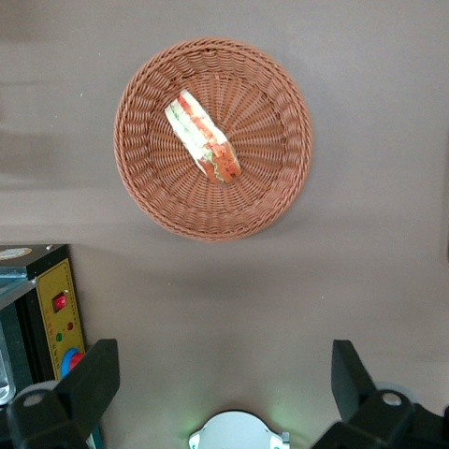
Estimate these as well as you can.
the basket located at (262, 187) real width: 29.1 cm.
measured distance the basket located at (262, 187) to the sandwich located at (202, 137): 14.8 cm.
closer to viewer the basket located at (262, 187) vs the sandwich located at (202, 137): The sandwich.
